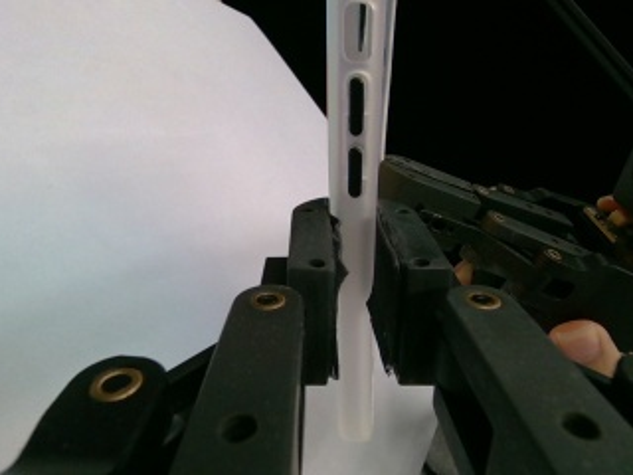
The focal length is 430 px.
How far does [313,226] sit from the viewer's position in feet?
0.332

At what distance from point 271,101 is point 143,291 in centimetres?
31.4

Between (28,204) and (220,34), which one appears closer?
(28,204)

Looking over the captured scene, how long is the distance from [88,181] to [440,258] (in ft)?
0.707

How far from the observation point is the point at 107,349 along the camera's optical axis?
19.2 cm

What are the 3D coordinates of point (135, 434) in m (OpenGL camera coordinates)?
(-0.022, -0.024, -0.051)

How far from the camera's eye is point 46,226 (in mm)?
204

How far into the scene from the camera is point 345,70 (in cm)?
8.9

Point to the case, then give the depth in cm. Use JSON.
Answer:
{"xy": [359, 198], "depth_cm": 10.1}

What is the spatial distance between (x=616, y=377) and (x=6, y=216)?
22.7 cm

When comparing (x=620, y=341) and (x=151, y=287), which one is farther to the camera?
(x=151, y=287)

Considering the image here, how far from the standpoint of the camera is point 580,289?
5.70 inches

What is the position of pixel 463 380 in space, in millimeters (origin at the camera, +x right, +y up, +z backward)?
(25, -25, -73)

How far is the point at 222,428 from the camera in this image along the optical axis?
5.0 centimetres

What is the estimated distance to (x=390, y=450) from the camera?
0.939ft

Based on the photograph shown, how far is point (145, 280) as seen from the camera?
227 mm

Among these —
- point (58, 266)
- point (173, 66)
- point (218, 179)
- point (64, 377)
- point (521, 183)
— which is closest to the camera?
point (64, 377)

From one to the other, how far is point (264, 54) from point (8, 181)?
0.403 metres
